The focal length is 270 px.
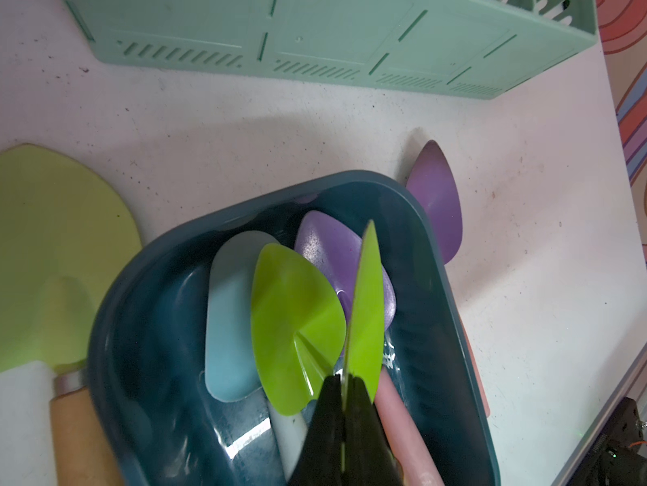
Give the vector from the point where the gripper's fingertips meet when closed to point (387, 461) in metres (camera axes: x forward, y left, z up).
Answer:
(-0.036, -0.008, 0.004)

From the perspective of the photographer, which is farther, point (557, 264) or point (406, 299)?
point (557, 264)

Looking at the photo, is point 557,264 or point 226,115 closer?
point 226,115

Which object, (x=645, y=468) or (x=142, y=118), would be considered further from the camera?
(x=645, y=468)

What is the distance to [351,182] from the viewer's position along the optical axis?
137mm

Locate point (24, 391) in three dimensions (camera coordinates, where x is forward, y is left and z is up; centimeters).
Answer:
(14.1, 14.4, -6.7)

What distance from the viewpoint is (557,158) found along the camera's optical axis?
1.034 feet

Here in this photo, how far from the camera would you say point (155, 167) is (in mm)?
161

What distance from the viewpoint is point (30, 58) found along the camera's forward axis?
0.468ft

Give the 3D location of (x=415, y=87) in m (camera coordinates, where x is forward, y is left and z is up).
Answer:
(0.223, -0.078, 0.123)

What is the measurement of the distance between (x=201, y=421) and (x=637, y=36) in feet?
2.291

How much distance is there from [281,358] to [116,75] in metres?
0.169

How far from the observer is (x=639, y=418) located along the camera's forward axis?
0.366 meters

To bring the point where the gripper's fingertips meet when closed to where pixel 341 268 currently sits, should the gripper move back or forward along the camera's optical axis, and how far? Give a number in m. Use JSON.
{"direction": "forward", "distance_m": 0.095}

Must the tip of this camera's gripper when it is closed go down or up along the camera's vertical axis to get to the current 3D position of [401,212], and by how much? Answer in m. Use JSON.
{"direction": "up", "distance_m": 0.067}

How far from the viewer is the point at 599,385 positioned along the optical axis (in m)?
0.345

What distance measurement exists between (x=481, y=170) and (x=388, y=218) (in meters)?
0.158

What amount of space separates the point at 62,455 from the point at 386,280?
0.616ft

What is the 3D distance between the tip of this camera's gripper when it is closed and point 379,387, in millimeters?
121

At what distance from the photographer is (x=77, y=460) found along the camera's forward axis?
0.128 metres

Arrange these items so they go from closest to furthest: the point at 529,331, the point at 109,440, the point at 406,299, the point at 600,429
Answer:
1. the point at 109,440
2. the point at 406,299
3. the point at 529,331
4. the point at 600,429

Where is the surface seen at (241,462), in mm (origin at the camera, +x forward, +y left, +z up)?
(175, 50, -128)

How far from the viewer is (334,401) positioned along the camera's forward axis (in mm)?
80

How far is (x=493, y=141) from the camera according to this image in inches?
10.68

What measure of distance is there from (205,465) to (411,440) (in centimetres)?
13.5

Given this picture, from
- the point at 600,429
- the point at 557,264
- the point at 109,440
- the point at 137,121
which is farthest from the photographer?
the point at 600,429

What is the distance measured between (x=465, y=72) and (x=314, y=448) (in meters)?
0.255
